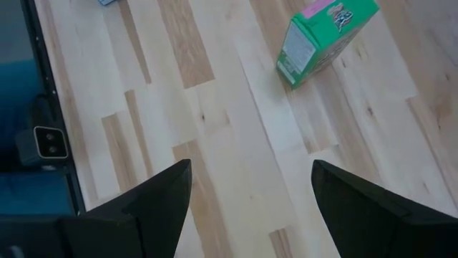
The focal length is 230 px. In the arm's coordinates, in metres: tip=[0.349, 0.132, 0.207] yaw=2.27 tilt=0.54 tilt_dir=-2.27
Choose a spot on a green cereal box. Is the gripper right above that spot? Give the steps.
Green cereal box: at (325, 26)
Where the gripper would land: (256, 171)
Offset right in the image ≈ 0.065 m
Offset up in the image ≈ 0.131 m
Image right, in the arm's axes = (cos(yaw), sin(yaw)) = (cos(2.27), sin(2.27)) = (-0.644, 0.765)
Image up, in the arm's axes = (-sin(yaw), cos(yaw)) = (-0.765, -0.644)
Move = offset right × image right + offset up × image up = 0.065 × (-0.644, 0.765) + 0.131 × (-0.765, -0.644) = (-0.142, -0.035) m
New position = tip + move = (0.349, 0.132) + (-0.142, -0.035) = (0.207, 0.097) m
Length of the move = √((-0.142)² + (-0.035)²) = 0.146 m
Lined up (within 0.02 m)? 0.146 ≥ 0.02, so no
